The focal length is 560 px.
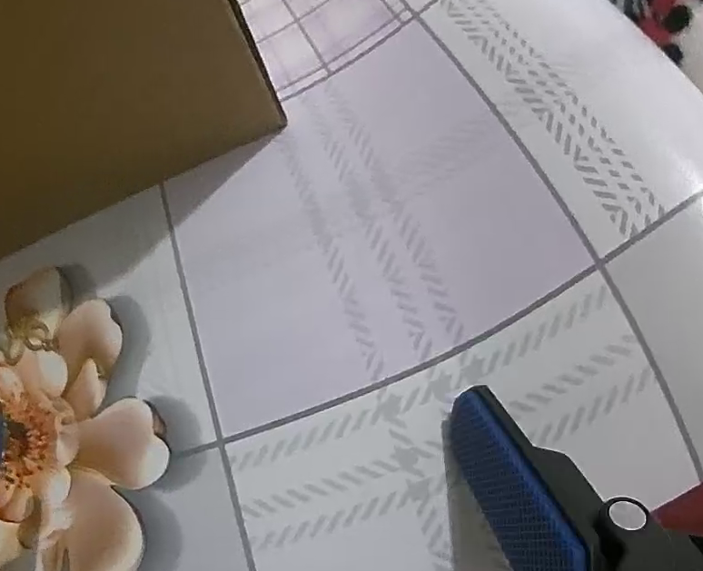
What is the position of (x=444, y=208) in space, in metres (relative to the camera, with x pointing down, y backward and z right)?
(-0.018, -0.136, 0.023)

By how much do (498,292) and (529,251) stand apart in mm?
12

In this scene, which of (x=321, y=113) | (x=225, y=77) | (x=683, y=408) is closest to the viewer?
(x=683, y=408)

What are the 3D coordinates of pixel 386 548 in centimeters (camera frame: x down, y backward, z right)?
(5.6, -11.1, 1.0)

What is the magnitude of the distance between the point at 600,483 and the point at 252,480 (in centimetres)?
7.7

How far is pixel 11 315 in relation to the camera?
0.157 meters

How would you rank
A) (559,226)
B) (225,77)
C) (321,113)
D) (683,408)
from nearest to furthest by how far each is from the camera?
1. (683,408)
2. (559,226)
3. (225,77)
4. (321,113)

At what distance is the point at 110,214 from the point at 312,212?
0.069 meters

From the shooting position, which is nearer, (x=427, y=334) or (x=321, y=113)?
(x=427, y=334)

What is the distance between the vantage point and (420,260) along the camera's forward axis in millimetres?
134

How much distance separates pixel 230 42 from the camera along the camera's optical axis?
0.433 ft

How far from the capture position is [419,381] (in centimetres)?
12.4

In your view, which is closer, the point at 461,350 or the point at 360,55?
the point at 461,350

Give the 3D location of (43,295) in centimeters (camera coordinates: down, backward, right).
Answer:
(0.4, -15.8, -9.7)

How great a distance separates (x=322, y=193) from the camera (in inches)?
5.96

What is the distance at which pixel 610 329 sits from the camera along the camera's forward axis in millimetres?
108

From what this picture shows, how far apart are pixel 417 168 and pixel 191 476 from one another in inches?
3.76

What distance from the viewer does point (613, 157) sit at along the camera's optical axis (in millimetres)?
120

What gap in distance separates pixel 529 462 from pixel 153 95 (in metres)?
0.125

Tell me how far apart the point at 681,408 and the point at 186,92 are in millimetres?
142

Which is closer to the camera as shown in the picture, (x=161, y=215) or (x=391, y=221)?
(x=391, y=221)

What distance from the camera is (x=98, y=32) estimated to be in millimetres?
113

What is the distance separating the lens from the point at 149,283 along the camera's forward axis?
152mm
